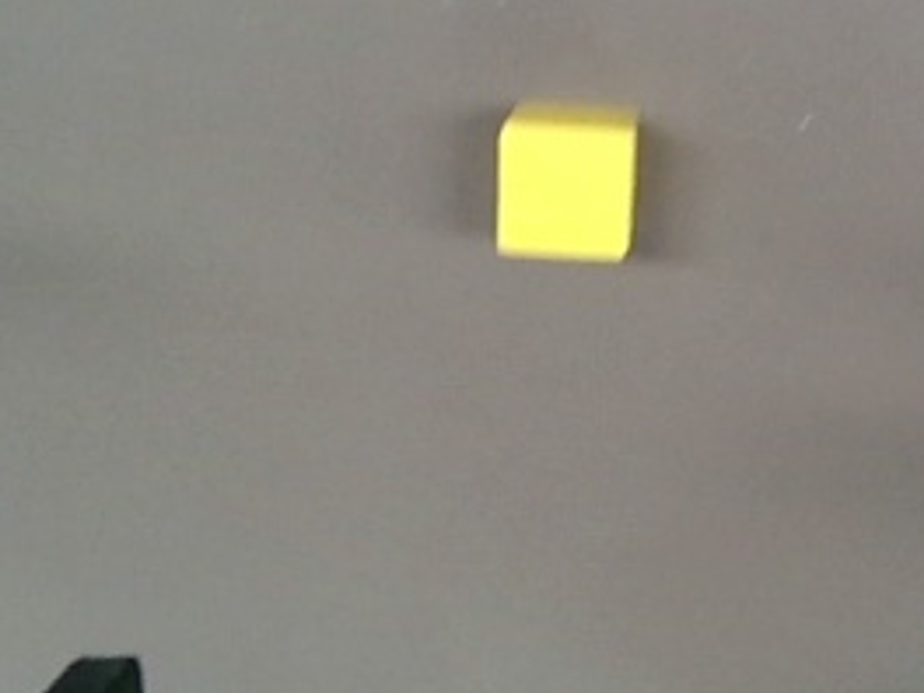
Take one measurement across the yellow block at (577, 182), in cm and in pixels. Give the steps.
Real size ≈ 4.9 cm
Edges: (502, 182), (635, 182)
Size in the image = 635 − 502 = 133 px
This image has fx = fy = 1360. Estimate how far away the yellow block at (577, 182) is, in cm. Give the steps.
Depth = focal length × real size / size in the image = 1360 × 4.9 / 133 = 50.1 cm
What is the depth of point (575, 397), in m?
0.573
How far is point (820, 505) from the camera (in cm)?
58.2
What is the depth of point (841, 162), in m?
0.546
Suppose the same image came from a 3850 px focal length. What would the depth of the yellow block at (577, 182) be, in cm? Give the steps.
Depth = focal length × real size / size in the image = 3850 × 4.9 / 133 = 141.8 cm
